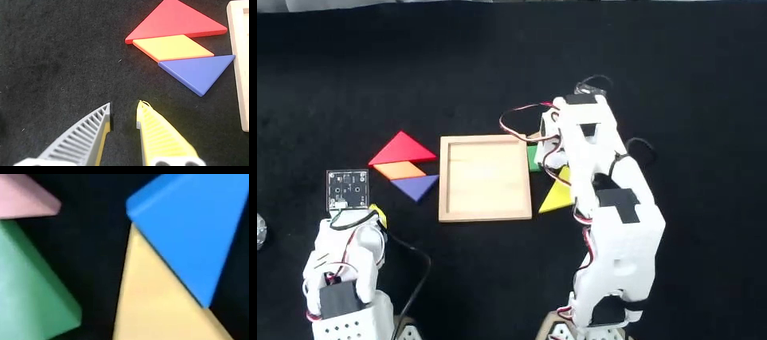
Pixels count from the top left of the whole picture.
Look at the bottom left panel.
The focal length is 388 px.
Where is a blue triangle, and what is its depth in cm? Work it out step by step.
Pixel: (200, 207)
Edges: (157, 177), (243, 207)
Apparent span = sqrt((243 - 157)^2 + (207 - 177)^2) = 91 px
Real span ≈ 1.9 cm
Distance from the camera = focal length * real span / apparent span = 388 * 1.9 / 91 = 8.1 cm
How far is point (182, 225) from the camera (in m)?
0.08
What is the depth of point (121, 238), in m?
0.09
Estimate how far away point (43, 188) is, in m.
0.09
